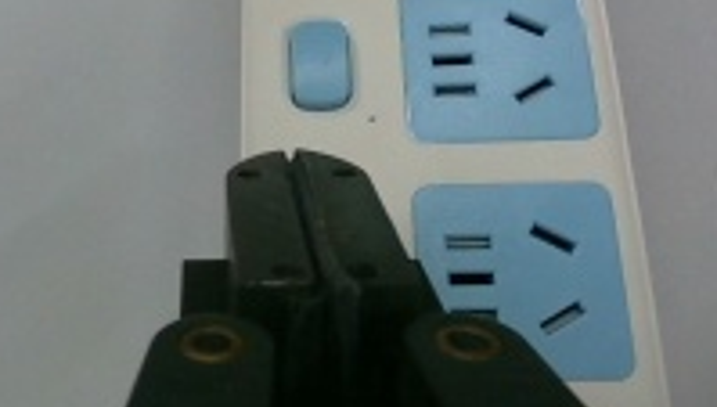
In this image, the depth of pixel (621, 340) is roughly 0.142 meters.
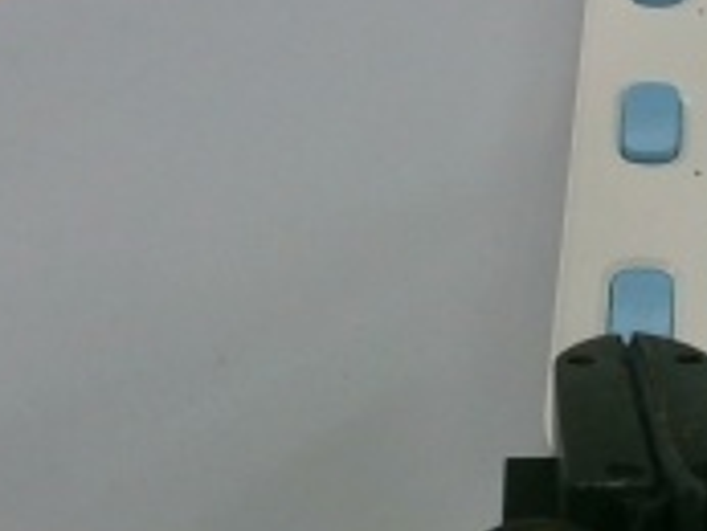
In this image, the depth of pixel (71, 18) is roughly 0.286 meters.
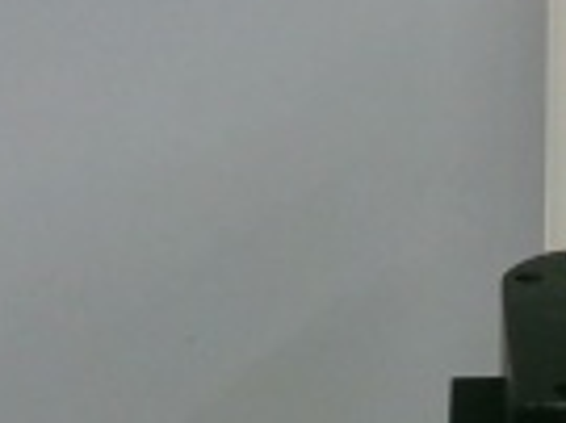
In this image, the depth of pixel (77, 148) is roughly 0.235 meters.
